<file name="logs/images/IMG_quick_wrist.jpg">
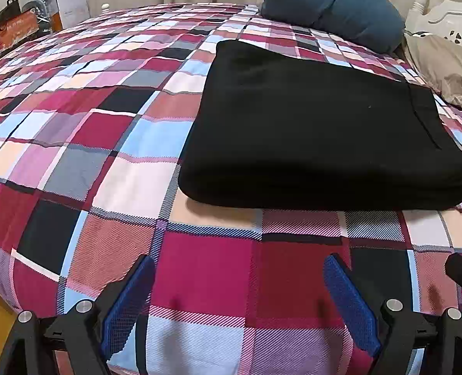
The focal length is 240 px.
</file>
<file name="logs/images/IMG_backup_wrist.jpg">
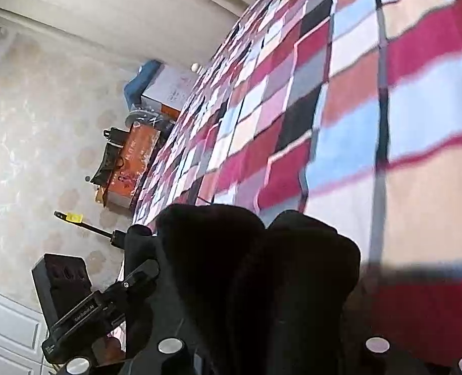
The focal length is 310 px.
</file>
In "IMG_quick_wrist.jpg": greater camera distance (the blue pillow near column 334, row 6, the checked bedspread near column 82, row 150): The blue pillow.
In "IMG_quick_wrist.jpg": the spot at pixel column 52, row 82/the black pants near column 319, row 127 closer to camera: The black pants near column 319, row 127.
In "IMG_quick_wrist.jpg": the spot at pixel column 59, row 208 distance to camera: 16.2 centimetres.
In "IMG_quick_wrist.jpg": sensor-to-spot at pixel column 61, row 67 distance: 36.1 centimetres.
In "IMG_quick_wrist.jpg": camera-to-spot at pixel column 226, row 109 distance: 18.2 centimetres.
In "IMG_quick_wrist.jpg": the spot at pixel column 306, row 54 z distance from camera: 44.8 centimetres.
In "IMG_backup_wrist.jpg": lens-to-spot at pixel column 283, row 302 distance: 8.5 centimetres.
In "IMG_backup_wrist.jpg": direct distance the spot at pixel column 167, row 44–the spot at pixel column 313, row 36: 178.0 centimetres.
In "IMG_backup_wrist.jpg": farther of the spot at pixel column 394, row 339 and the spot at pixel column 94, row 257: The spot at pixel column 94, row 257.
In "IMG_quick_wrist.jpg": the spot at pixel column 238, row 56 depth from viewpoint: 25.9 centimetres.
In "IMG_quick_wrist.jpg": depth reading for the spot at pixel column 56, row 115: 24.1 centimetres.
